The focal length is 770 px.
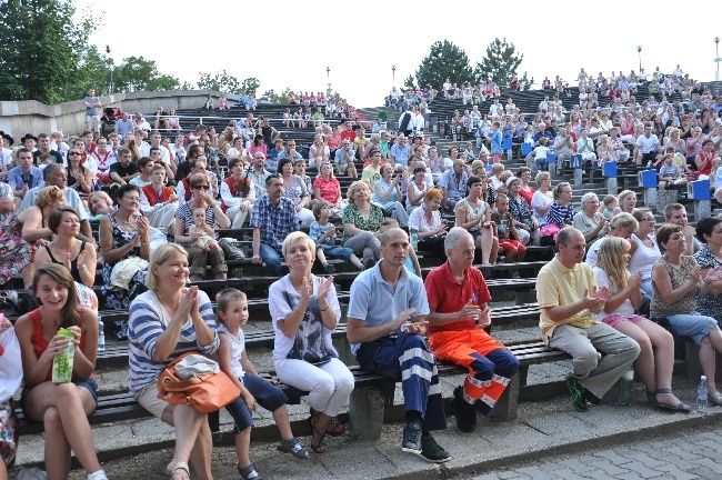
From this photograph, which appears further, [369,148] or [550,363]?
[369,148]

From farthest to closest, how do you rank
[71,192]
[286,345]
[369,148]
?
[369,148]
[71,192]
[286,345]

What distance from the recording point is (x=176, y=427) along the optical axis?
418 centimetres

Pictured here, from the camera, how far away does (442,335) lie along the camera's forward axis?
217 inches

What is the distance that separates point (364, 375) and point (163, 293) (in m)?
1.44

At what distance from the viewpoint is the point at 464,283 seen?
217 inches

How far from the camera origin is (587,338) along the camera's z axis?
5852 mm

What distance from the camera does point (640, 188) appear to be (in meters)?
16.2

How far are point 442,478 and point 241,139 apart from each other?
11441mm

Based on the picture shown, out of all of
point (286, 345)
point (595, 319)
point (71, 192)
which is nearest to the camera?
point (286, 345)

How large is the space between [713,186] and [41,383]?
486 inches

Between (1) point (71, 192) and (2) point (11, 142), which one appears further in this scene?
(2) point (11, 142)

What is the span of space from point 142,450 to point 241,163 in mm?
6018

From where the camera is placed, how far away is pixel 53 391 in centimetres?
412

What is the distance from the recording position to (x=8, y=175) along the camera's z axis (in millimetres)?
9281

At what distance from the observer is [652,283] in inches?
255

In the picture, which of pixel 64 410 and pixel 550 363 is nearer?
pixel 64 410

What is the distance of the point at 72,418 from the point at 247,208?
5.87 metres

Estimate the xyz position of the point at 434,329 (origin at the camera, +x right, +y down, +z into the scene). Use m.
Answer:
(0.54, 0.65, 5.60)

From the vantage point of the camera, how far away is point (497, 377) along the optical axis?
523 centimetres

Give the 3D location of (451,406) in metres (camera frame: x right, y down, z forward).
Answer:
(0.66, 1.21, 5.60)

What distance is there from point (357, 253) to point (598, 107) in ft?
70.1

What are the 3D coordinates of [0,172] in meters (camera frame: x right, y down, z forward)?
(-5.00, -0.93, 10.67)
